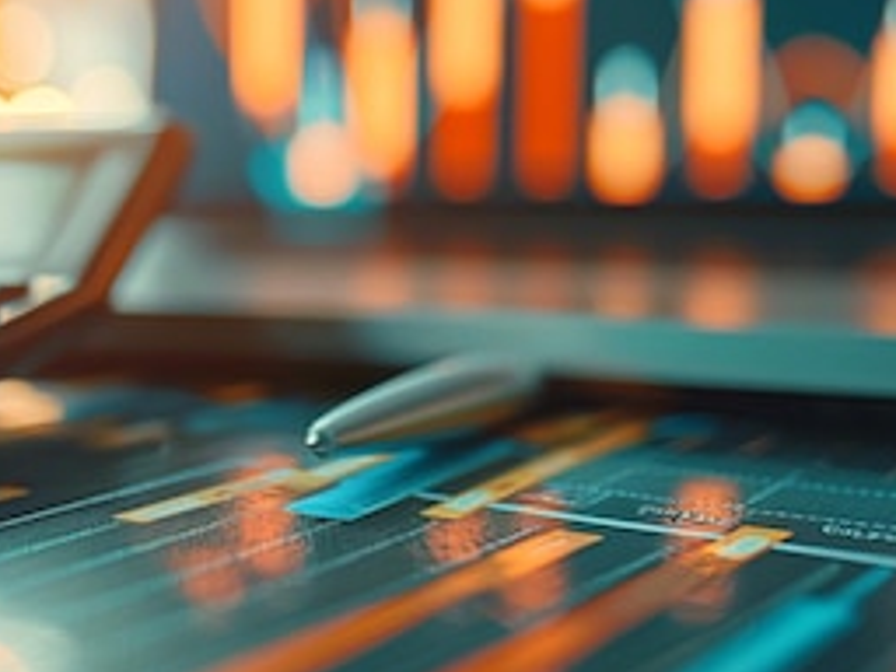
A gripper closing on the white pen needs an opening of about 1.1 cm.
